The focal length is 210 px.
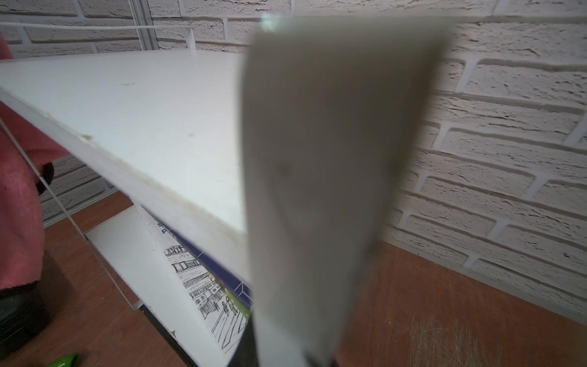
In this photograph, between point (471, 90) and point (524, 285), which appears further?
point (524, 285)

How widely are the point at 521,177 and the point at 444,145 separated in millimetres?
122

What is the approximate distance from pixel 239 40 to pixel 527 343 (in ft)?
2.470

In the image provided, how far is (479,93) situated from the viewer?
0.323m

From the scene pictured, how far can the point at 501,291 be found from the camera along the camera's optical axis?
0.386m

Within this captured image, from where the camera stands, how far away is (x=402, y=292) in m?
0.385

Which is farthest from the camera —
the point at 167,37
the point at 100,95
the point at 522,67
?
the point at 167,37

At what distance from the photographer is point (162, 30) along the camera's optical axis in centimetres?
60.6

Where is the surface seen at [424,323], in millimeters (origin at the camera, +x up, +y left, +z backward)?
(-222, -234, -345)

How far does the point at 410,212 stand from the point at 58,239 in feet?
2.630

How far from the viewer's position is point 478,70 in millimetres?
315

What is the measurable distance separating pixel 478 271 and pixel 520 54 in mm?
381

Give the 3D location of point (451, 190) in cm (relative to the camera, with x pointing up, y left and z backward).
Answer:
(-1.8, -32.4, -39.9)

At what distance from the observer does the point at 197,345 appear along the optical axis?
28.4 centimetres

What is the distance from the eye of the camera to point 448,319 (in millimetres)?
350

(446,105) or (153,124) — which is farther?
(446,105)

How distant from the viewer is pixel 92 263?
42.4cm

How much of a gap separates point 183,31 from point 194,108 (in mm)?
636

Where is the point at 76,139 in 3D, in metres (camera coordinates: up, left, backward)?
(0.013, 0.071, -0.070)

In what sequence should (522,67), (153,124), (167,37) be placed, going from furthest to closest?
(167,37) > (522,67) > (153,124)

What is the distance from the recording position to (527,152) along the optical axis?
0.325 meters

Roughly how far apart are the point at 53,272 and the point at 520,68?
87.2 cm

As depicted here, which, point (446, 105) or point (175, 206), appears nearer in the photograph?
point (175, 206)
